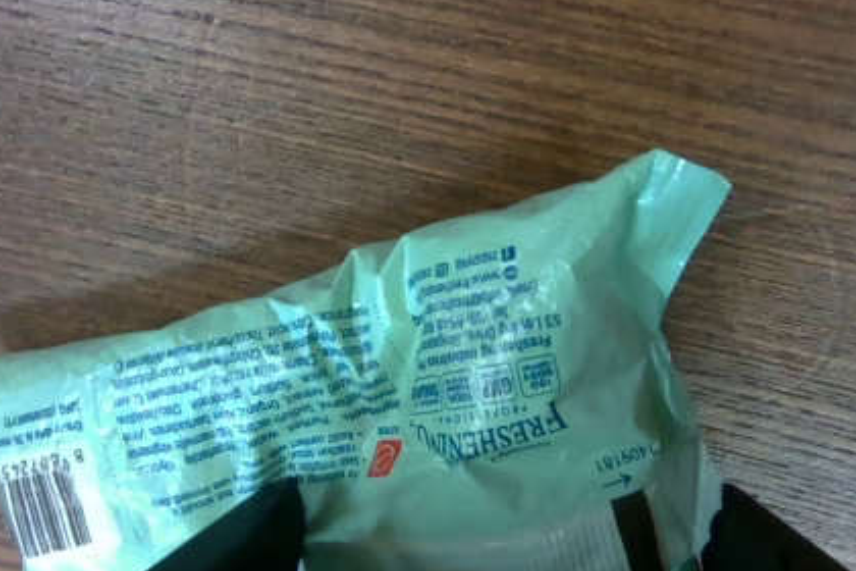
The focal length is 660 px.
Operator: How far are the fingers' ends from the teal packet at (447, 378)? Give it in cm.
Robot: 2.5 cm away.
